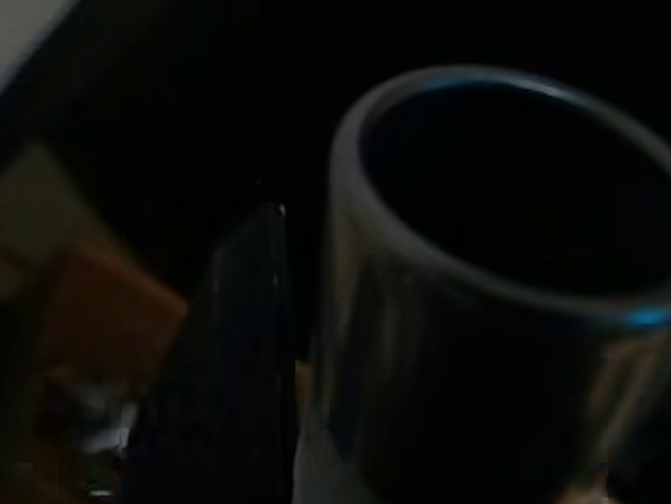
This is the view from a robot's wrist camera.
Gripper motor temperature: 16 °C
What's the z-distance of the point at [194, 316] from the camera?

9.2 cm

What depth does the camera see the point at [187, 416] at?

7.6 cm

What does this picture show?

A dim close-up of a shiny, dark, open-topped cylinder on the right, with a dark pointed shape beside it and blurry brownish objects at the lower left.

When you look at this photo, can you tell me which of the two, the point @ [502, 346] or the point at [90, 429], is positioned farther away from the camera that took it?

the point at [90, 429]

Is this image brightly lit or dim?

Dim

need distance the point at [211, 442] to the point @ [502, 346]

2.8 cm

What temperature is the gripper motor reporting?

16 °C

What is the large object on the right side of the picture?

A shiny, open-topped cylinder

